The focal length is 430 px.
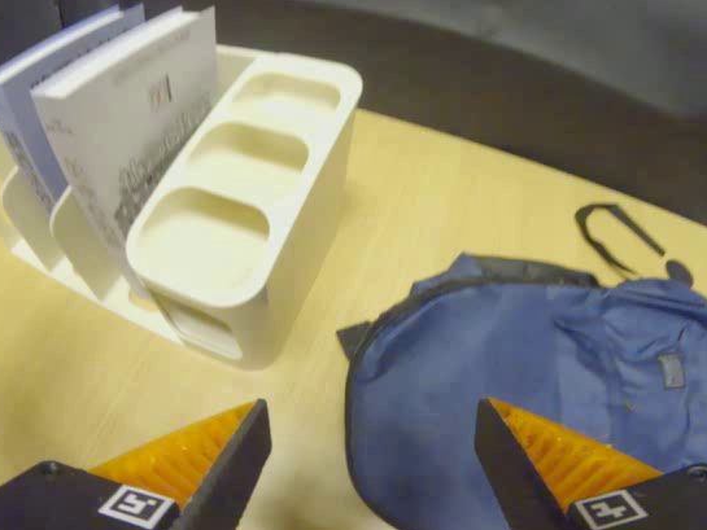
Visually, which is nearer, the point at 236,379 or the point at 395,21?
the point at 236,379

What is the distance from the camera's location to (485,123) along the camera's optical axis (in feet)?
1.988

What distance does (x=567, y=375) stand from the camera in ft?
1.138

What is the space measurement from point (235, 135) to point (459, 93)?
0.392m

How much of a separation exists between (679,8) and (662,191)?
34.4cm

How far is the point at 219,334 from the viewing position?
12.41 inches

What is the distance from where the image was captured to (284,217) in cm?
26.5

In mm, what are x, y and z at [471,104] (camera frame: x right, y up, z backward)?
(176, 275, -586)

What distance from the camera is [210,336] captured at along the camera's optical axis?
323mm

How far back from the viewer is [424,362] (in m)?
0.352

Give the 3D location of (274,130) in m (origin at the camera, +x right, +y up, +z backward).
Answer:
(-0.065, 0.124, -0.327)

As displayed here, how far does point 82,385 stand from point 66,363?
0.116 ft

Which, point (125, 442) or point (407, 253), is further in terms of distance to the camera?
point (407, 253)

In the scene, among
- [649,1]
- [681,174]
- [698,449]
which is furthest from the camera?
[681,174]

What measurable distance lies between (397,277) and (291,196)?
0.202 metres

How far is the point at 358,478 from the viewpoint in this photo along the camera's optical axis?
0.291 m

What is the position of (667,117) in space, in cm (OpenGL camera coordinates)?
(42.9, 23.0, -43.9)

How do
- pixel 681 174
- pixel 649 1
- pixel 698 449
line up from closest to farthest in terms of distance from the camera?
pixel 698 449 → pixel 649 1 → pixel 681 174

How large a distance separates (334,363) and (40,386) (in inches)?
11.99

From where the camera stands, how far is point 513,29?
0.454 m

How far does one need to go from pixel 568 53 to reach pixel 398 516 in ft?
1.993

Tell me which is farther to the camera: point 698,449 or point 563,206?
point 563,206

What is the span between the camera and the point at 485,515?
0.843 ft
